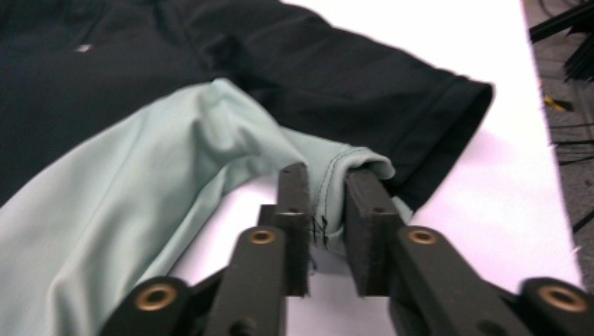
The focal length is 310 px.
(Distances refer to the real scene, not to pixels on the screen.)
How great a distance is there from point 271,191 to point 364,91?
62 millimetres

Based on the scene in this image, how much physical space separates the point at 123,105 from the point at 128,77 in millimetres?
15

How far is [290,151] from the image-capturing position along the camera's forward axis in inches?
3.80

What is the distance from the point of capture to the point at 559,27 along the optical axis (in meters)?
0.940

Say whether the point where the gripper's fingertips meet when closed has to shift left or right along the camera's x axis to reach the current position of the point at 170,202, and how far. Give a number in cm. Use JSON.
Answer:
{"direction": "left", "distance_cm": 5.2}

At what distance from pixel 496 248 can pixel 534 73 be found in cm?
11.4

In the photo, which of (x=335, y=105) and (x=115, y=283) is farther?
(x=335, y=105)

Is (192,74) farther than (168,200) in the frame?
Yes

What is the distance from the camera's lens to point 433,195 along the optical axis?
0.110 metres

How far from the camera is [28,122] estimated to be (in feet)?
0.371

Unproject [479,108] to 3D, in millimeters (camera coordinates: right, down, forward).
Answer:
(72, -23, 119)

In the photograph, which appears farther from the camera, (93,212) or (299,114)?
(299,114)

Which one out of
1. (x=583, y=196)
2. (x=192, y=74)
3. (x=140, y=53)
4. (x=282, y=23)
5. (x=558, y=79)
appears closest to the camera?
(x=192, y=74)

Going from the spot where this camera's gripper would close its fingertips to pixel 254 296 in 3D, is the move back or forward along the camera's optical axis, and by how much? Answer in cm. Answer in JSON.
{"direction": "back", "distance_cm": 6.1}

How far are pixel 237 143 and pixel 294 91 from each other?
0.038 m

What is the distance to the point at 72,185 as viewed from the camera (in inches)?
4.09

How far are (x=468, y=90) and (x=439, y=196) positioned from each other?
0.043 metres

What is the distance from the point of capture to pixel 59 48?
17.4cm

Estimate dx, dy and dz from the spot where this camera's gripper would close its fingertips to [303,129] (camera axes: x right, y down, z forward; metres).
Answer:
(-0.006, -0.022, 0.008)

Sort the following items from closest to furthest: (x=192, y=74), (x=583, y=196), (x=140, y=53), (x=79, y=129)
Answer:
(x=79, y=129) < (x=192, y=74) < (x=140, y=53) < (x=583, y=196)

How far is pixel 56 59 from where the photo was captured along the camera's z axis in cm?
13.3

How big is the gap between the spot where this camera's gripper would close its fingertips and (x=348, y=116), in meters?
0.031

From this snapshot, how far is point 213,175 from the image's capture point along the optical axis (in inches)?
4.81

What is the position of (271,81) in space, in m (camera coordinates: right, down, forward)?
(-0.012, -0.042, 0.147)

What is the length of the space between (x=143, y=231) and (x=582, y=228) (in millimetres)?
930

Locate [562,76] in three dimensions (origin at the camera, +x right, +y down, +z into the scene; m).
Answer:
(0.832, -0.286, 0.945)

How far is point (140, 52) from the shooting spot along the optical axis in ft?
0.526
